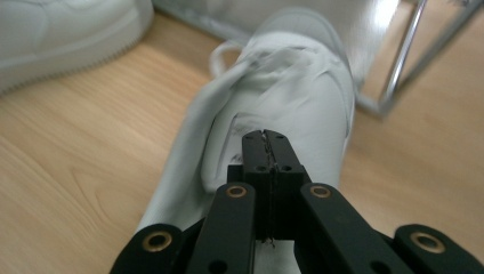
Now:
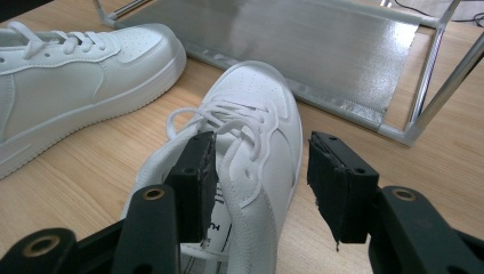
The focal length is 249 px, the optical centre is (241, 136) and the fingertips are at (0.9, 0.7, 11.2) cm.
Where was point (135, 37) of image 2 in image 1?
out of view
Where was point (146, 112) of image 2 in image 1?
[106, 70]
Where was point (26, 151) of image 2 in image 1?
out of view
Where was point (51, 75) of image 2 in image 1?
out of view
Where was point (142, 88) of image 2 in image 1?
[99, 40]
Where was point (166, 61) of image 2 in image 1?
[127, 9]
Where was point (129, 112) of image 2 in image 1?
[84, 69]
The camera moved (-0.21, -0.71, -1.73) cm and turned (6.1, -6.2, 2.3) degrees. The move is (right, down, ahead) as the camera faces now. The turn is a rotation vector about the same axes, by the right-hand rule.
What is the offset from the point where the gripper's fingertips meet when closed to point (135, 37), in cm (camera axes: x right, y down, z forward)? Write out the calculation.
Match in image 1: out of view, so can't triangulate
Depth ≈ 28.0 cm
Right of the camera ≈ -12.0 cm
Down from the camera ≈ -11.3 cm
From the fingertips = (right, down, depth) - fingertips = (-12.0, -11.3, 28.0) - (0.9, 0.7, 11.2) = (-12.9, -12.0, 16.8) cm
Between the fingers? no
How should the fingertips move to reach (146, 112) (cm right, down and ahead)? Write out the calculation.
Match in image 1: (106, 70)
Lens distortion: small
Without the rotation = (106, 70) rotated by (-6.1, 6.2, -2.3) degrees = (140, 105)
Parallax in y = 105 - 112 = -7 px, too small to triangulate
Depth ≈ 29.2 cm
Right of the camera = (x - centre x) · depth / focal length = (146 - 241) · 29.2 / 249 = -11.1 cm
Down from the camera = (y - centre y) · depth / focal length = (112 - 136) · 29.2 / 249 = -2.8 cm
From the fingertips = (right, down, depth) - fingertips = (-11.1, -2.8, 29.2) - (0.9, 0.7, 11.2) = (-12.0, -3.5, 18.0) cm
Between the fingers? no
